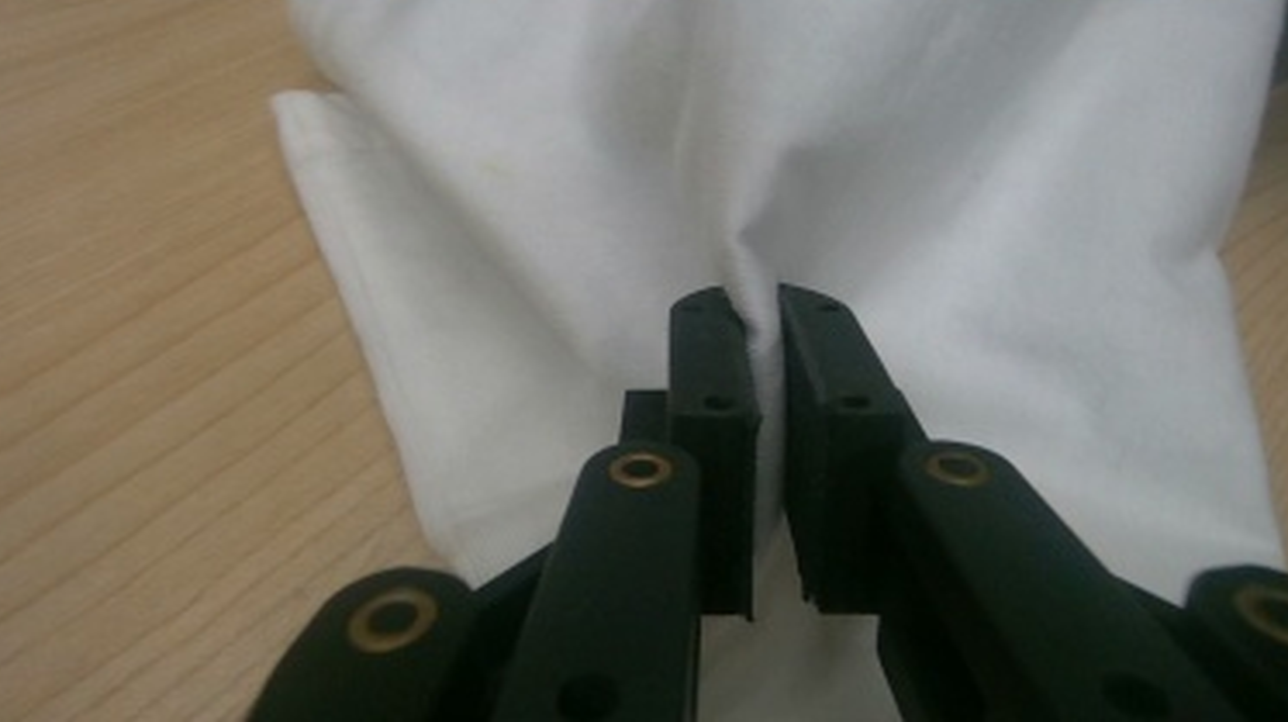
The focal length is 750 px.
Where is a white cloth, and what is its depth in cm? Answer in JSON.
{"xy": [889, 98], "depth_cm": 11.4}
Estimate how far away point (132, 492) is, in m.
0.124
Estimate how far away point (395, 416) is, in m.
0.126
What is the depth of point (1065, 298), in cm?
12.7
